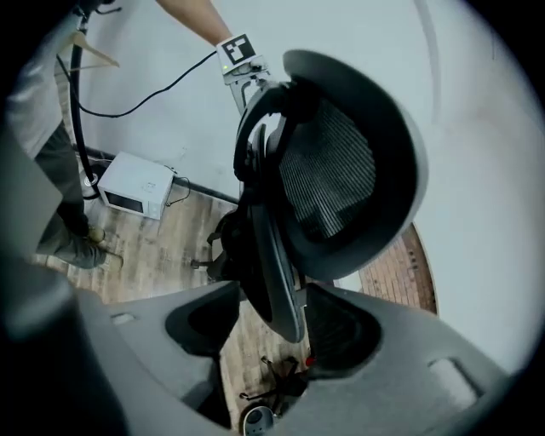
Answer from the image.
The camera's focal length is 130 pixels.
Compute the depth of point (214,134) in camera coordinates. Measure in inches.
29 in, roughly.

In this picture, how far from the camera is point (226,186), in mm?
1195 mm from the camera.

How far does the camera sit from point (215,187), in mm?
About 1188 mm from the camera.

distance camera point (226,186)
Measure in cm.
That's 121 cm.

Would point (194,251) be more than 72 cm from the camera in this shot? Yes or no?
Yes

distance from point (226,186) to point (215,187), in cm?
roughly 11 cm

